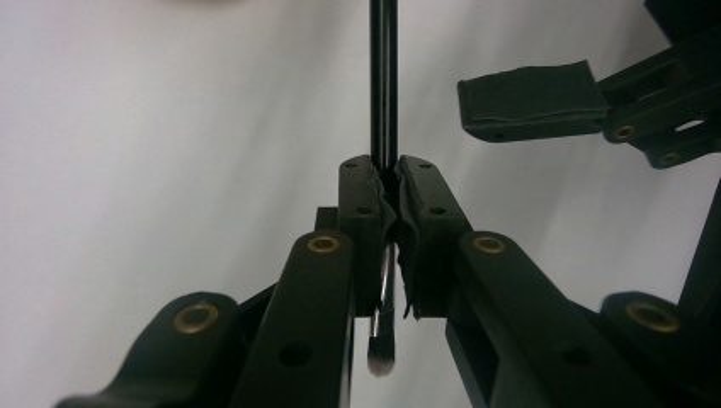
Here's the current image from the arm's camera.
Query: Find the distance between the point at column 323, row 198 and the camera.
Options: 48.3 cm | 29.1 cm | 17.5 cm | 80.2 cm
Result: 17.5 cm
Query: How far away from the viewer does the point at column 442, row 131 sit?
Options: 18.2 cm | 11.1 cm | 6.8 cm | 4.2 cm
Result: 18.2 cm
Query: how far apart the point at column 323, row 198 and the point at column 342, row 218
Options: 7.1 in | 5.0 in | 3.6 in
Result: 3.6 in
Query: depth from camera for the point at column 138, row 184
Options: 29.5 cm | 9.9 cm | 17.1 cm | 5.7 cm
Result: 17.1 cm
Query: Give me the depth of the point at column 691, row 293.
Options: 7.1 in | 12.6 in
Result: 7.1 in
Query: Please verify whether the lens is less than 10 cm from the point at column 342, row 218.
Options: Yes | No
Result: Yes
